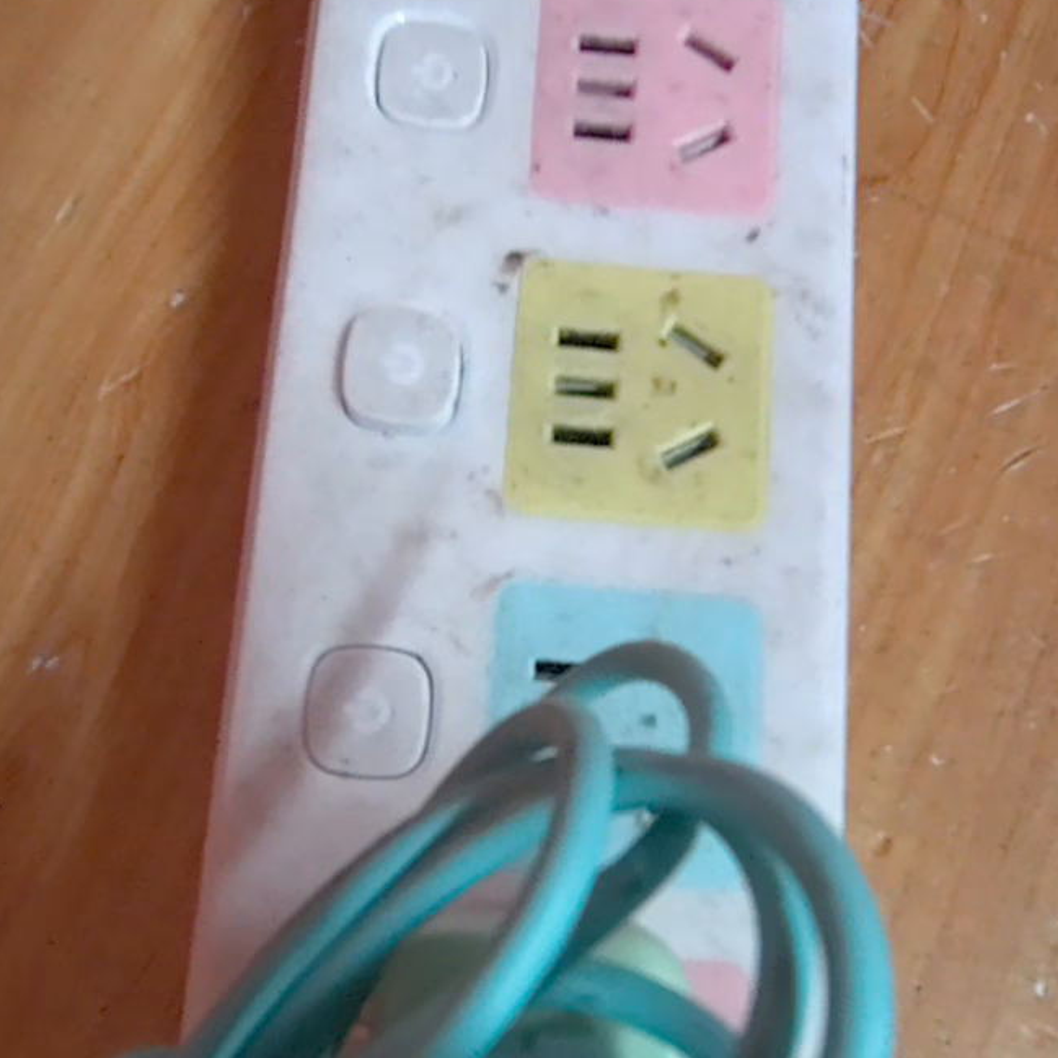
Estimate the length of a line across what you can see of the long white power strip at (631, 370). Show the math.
True span ~ 7.7 cm
Opposite edges: (269, 365), (851, 374)
Apparent span = sqrt((851 - 269)**2 + (374 - 365)**2) = 582 px
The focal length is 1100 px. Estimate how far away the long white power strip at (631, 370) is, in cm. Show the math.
Distance from the camera = focal length * true span / apparent span = 1100 * 7.7 / 582 = 14.6 cm
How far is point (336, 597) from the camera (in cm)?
13.8
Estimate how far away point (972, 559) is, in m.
0.174
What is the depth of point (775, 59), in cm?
15.4
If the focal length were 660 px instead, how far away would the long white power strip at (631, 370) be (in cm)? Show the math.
Distance from the camera = focal length * true span / apparent span = 660 * 7.7 / 582 = 8.7 cm
